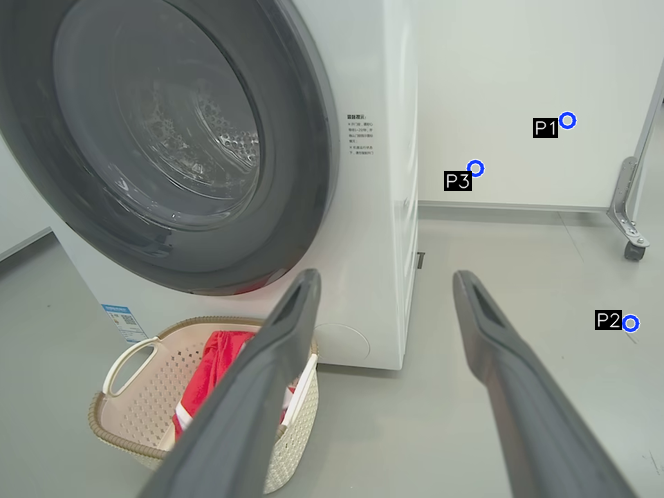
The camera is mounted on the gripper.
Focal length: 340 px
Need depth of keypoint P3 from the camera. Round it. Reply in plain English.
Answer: From where the picture was taken, keypoint P3 is about 99 centimetres away.
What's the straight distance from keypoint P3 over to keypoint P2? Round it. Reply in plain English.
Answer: Keypoint P3 and keypoint P2 sit about 58 centimetres from each other.
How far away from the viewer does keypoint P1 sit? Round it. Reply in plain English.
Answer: Keypoint P1 appears at a camera distance of 85 centimetres.
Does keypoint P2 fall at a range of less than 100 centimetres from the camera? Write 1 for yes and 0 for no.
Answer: 1
